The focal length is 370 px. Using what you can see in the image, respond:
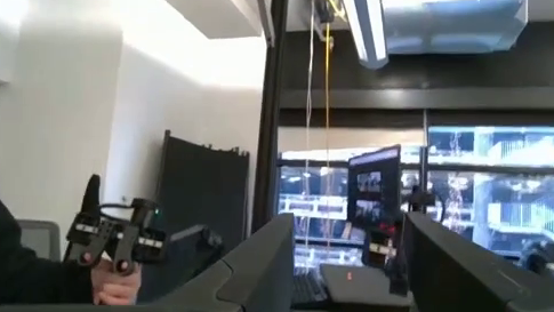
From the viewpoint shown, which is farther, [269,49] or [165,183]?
[165,183]

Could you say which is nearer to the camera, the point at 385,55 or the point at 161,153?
the point at 385,55

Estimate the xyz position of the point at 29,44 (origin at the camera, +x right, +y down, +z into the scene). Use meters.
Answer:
(-2.140, -0.971, 3.509)

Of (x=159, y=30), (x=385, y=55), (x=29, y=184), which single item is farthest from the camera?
(x=159, y=30)

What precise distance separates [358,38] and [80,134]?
2301 mm

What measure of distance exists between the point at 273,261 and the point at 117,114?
3354 millimetres

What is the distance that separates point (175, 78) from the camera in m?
3.729

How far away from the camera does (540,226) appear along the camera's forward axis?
315.5 cm

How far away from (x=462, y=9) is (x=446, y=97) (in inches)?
40.41

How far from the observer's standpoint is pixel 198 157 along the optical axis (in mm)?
3691

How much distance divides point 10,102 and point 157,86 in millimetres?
1197

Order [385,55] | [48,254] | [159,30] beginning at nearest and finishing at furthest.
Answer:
[48,254], [385,55], [159,30]

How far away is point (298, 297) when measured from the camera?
1363mm

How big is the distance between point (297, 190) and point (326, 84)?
114.9 cm

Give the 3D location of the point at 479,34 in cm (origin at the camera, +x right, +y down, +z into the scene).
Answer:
(170.0, -102.2, 297.0)

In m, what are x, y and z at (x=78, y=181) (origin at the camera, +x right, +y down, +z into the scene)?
(-1.532, 0.199, 3.073)

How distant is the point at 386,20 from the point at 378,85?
850mm

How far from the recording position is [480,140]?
3.453m

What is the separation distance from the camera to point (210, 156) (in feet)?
12.270

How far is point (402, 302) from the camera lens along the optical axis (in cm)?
113.2

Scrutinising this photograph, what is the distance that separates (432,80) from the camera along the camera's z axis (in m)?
3.574

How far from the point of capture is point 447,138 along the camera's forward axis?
3545 mm
